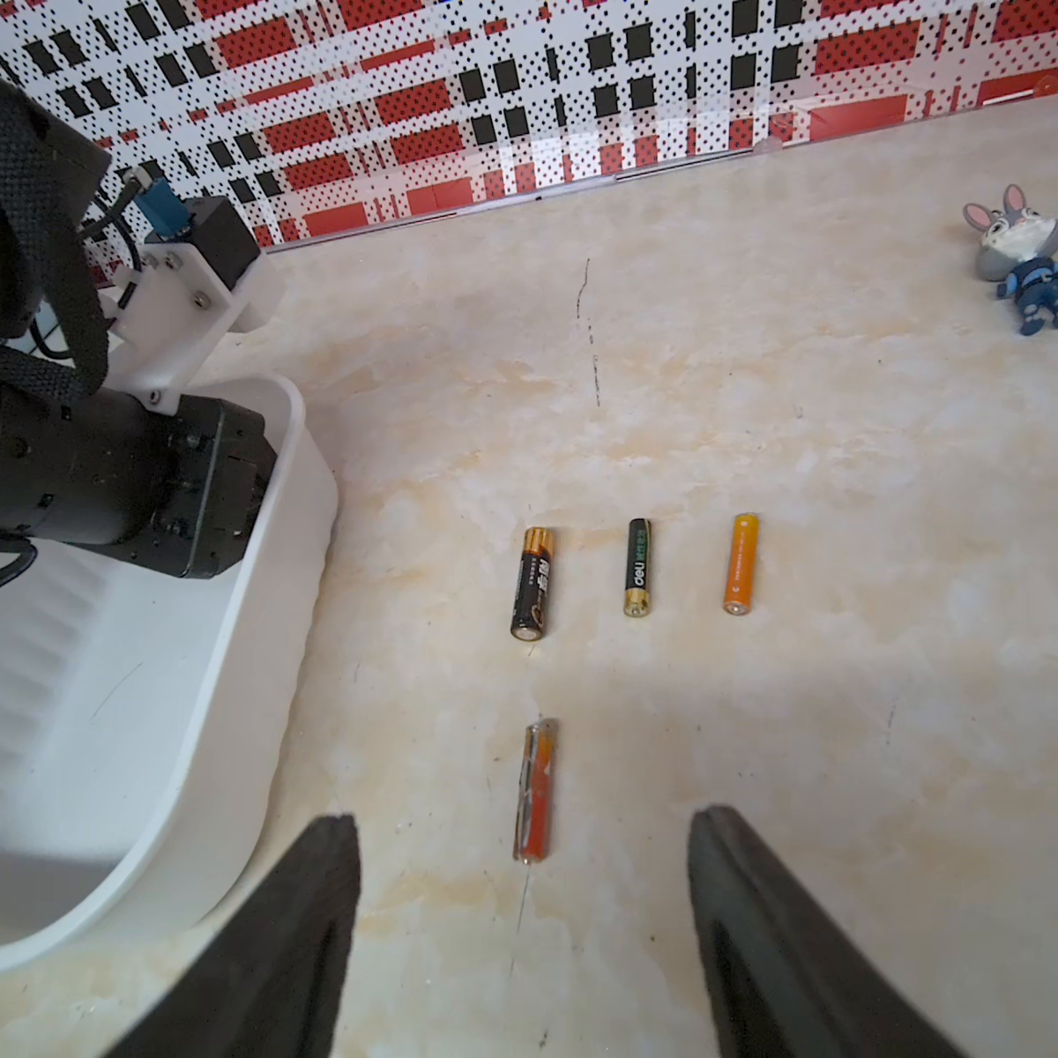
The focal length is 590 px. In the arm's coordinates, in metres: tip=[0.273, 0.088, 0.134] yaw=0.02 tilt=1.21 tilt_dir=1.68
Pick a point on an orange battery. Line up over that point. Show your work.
Orange battery: pixel (742, 560)
Going straight down, the gripper lands at: (616, 979)
Error right in the picture ≈ 0.070 m
Error up in the picture ≈ 0.132 m
Picture right, in the arm's axes = (cos(yaw), sin(yaw)) = (cos(0.02), sin(0.02)) = (1.000, 0.020)
Picture up, in the arm's axes = (-sin(yaw), cos(yaw)) = (-0.020, 1.000)
Move = error right × picture right + error up × picture up = 0.070 × (1.000, 0.020) + 0.132 × (-0.020, 1.000) = (0.067, 0.133) m
Goal = tip + move = (0.273, 0.088) + (0.067, 0.133) = (0.340, 0.221) m
Length of the move = √(0.067² + 0.133²) = 0.149 m
Lined up before moving (within 0.02 m)? 0.149 ≥ 0.02, so no
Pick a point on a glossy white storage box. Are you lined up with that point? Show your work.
Glossy white storage box: pixel (37, 802)
Going straight down, the gripper lands at: (616, 979)
Error right in the picture ≈ -0.259 m
Error up in the picture ≈ 0.066 m
Picture right, in the arm's axes = (cos(yaw), sin(yaw)) = (cos(0.02), sin(0.02)) = (1.000, 0.020)
Picture up, in the arm's axes = (-sin(yaw), cos(yaw)) = (-0.020, 1.000)
Move = error right × picture right + error up × picture up = -0.259 × (1.000, 0.020) + 0.066 × (-0.020, 1.000) = (-0.260, 0.061) m
Goal = tip + move = (0.273, 0.088) + (-0.260, 0.061) = (0.013, 0.149) m
Length of the move = √((-0.260)² + 0.061²) = 0.267 m
Lined up (within 0.02 m)? 0.267 ≥ 0.02, so no
